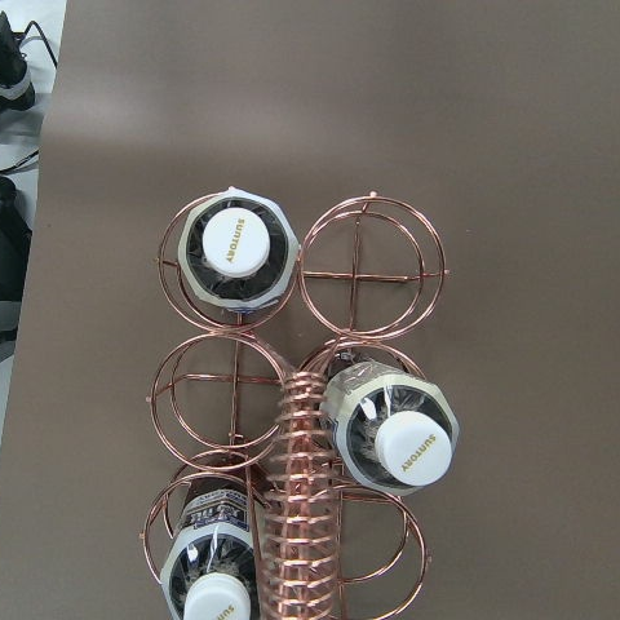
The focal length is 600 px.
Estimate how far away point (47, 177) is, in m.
0.50
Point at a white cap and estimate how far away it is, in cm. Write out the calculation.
Location: (413, 448)
Opposite edges: (386, 421), (441, 476)
Apparent span = √((441 - 386)² + (476 - 421)²) = 78 px
Real span ≈ 3.5 cm
Depth = focal length × real span / apparent span = 600 × 3.5 / 78 = 26.9 cm
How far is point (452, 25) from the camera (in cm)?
46.3
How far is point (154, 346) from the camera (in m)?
0.49
